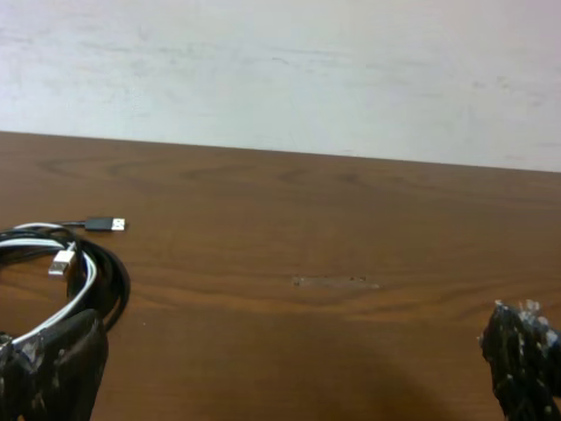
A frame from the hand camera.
When you look at this picture and think about how far things are from the camera, which would you say is nearer, the point at (243, 193) or the point at (223, 291)?
=> the point at (223, 291)
When you look at this picture and think about how far things are from the camera, which would you say is nearer, the point at (68, 344) or the point at (504, 299)?
=> the point at (68, 344)
When you look at this picture and think about how far things are from the camera, which would you say is nearer, the point at (234, 116) or the point at (535, 250)?
=> the point at (535, 250)
Roughly how far is the point at (68, 344) from the point at (299, 178) in the actual scene? Report lengths in centimetres. Round it.
=> about 48 cm
